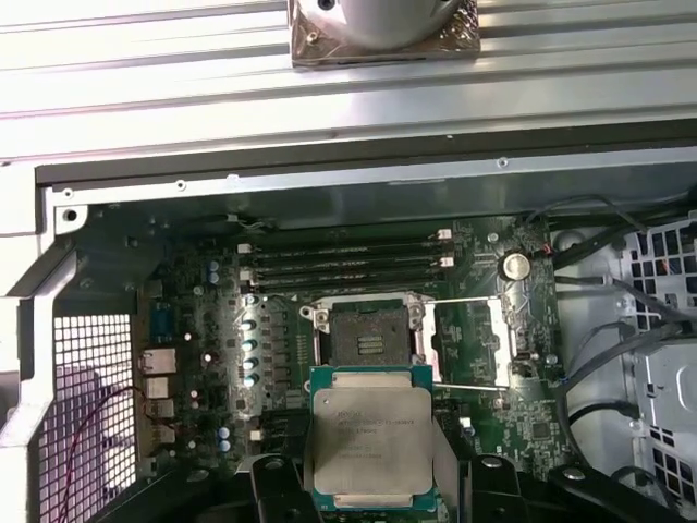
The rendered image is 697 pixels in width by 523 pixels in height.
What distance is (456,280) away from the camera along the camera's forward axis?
1.074 feet

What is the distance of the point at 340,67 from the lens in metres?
0.366

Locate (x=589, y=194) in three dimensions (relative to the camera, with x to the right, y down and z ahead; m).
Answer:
(0.159, -0.047, 0.279)

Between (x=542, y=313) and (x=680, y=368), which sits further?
(x=542, y=313)

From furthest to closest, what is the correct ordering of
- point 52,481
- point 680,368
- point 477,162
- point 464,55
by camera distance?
point 464,55 > point 680,368 > point 52,481 > point 477,162

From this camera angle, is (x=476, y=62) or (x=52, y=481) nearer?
(x=52, y=481)

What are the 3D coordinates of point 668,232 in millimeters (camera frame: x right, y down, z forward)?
(219, -23, 290)

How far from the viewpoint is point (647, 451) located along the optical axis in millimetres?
325

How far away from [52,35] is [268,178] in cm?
32.6

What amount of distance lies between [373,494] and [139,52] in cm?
38.9

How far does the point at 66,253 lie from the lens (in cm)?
20.0

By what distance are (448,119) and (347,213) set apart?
5.21 inches

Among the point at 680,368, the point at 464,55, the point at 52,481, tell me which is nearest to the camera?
the point at 52,481

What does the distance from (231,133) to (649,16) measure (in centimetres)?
36.6

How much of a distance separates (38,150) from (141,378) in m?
0.218

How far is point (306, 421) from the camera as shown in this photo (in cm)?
15.2

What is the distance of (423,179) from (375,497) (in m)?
0.127

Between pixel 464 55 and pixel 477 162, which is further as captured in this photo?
pixel 464 55

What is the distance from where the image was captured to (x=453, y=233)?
330mm

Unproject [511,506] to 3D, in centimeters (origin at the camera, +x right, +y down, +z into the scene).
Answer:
(3.5, 5.1, 9.1)

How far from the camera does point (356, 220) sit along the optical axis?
0.325 m

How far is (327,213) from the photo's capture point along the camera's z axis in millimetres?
303

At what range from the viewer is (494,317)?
325 millimetres
